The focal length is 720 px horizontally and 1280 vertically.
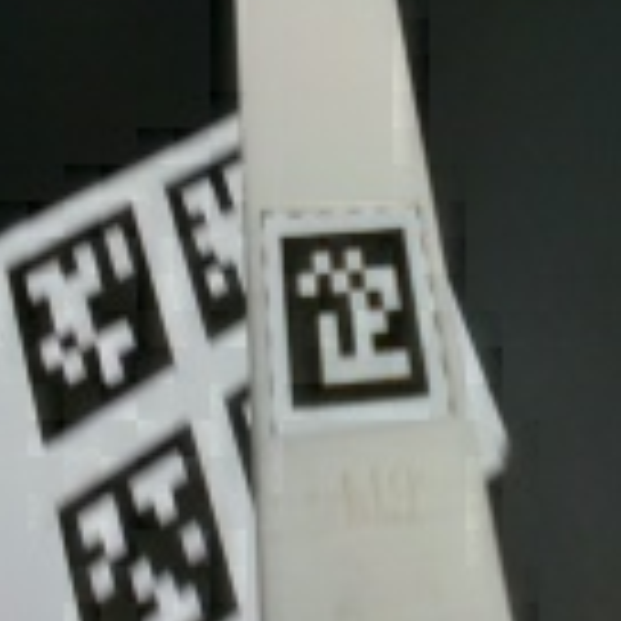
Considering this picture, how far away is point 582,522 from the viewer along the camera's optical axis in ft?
0.900

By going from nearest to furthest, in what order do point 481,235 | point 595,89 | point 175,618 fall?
point 175,618 → point 481,235 → point 595,89

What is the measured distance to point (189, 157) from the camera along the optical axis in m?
0.310

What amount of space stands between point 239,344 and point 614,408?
15.4 centimetres

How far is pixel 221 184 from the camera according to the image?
1.008ft

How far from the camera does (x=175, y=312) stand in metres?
0.287

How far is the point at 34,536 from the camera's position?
0.256 m

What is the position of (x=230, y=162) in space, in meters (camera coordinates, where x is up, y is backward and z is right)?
(0.035, -0.311, -0.034)

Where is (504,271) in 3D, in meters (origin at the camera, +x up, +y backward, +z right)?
(0.010, -0.307, 0.084)

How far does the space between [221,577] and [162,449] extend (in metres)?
0.036

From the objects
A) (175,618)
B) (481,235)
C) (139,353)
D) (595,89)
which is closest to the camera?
(175,618)

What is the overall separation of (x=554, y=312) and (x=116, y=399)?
7.08 inches

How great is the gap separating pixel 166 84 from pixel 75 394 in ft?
0.297

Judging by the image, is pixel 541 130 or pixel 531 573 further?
pixel 541 130

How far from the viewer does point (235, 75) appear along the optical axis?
0.327m

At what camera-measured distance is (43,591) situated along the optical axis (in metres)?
0.251

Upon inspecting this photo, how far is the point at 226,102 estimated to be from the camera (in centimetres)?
32.1

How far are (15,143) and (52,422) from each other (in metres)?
0.075

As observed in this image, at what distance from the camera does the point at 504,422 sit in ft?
0.934

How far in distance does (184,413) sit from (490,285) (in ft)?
0.429

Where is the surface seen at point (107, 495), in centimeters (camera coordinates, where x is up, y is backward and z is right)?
(-3.7, -26.2, -7.2)

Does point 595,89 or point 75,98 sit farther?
point 595,89

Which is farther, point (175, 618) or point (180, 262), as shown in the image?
point (180, 262)
